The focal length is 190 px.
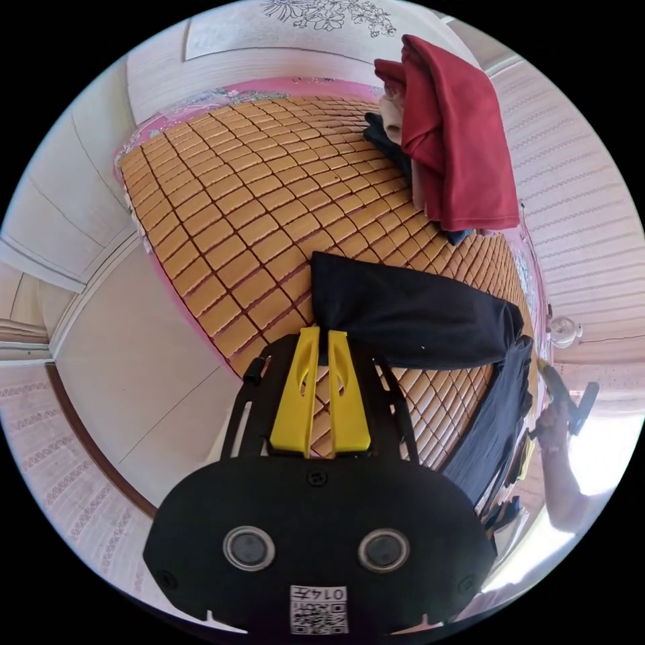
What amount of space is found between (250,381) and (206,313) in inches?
3.29

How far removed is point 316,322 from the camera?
0.160 m

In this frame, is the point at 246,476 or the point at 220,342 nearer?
the point at 246,476

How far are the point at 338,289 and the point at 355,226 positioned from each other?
77 millimetres

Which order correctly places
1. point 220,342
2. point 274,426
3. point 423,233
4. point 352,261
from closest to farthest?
point 274,426 → point 220,342 → point 352,261 → point 423,233

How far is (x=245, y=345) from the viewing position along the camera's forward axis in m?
0.139

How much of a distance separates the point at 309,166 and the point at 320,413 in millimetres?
259

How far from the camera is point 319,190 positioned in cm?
16.7

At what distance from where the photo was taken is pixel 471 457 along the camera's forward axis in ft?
0.858

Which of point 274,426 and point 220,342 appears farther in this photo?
point 220,342

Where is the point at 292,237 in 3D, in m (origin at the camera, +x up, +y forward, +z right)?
(0.082, 0.155, -0.029)

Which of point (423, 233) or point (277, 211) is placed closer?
point (277, 211)

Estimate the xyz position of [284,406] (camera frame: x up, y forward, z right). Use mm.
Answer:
(-31, 73, -17)

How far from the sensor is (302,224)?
0.158 meters

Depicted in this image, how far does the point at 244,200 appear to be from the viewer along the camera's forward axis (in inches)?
5.52

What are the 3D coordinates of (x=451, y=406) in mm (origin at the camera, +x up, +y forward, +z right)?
(-116, 235, 192)

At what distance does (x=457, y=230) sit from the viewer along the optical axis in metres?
0.189

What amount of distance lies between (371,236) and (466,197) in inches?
5.71

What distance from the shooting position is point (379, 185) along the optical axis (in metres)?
0.197

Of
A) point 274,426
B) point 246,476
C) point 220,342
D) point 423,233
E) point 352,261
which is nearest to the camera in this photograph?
point 246,476

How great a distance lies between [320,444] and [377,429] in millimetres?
120

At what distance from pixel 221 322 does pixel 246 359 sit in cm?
3.5

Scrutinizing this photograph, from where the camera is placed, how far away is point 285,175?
155 mm
